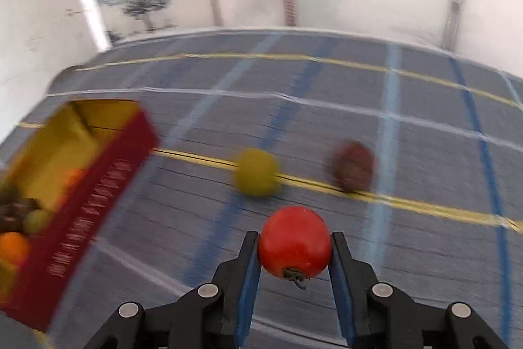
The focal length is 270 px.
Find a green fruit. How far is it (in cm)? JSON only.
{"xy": [257, 173], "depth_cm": 18.0}
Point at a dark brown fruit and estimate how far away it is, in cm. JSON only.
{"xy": [355, 166], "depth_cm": 18.3}
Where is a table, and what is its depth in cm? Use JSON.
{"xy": [448, 146], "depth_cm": 22.4}
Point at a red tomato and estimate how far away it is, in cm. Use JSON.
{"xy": [295, 240], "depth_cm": 10.0}
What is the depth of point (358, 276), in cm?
8.5
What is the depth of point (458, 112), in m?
0.26
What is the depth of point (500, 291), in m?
0.13
